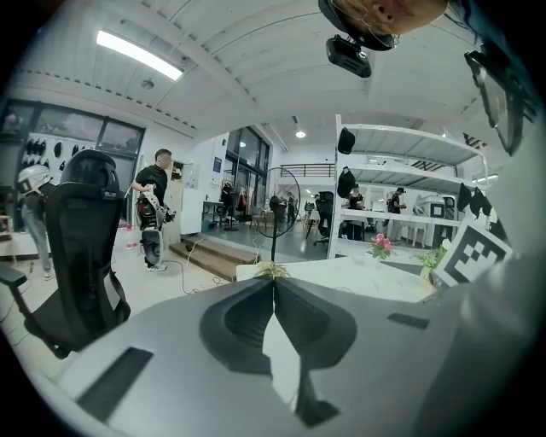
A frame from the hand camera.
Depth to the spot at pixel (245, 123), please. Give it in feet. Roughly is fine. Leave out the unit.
7
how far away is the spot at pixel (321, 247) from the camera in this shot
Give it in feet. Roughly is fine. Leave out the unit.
8
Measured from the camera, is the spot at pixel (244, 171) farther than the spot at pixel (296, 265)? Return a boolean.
true
